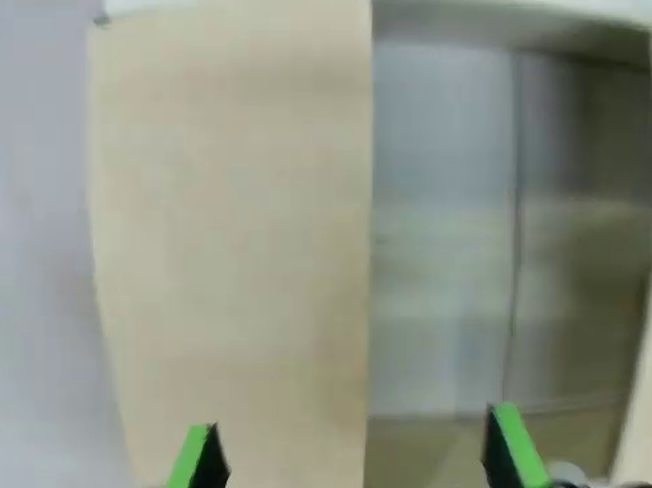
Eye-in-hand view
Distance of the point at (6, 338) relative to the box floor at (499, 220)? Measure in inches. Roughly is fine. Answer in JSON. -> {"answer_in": 15}
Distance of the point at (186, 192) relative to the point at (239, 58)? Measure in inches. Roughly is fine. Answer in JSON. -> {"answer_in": 2}
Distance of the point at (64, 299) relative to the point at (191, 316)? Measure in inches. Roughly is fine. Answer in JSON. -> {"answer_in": 7}
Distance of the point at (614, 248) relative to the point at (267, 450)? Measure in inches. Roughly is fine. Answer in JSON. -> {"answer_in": 11}
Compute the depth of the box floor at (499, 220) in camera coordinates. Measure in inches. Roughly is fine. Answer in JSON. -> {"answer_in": 12}
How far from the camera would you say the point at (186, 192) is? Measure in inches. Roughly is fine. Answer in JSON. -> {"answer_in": 7}
